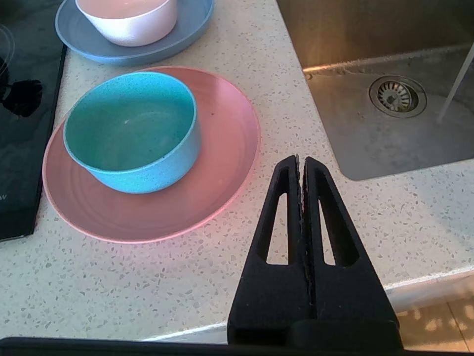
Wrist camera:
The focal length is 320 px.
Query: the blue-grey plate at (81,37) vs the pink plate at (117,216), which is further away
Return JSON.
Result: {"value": "blue-grey plate"}
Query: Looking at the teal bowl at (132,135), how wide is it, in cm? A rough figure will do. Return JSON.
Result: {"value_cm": 11}
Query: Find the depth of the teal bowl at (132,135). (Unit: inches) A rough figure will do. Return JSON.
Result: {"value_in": 13}
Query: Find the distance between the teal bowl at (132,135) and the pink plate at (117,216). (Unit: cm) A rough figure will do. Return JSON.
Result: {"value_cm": 9}
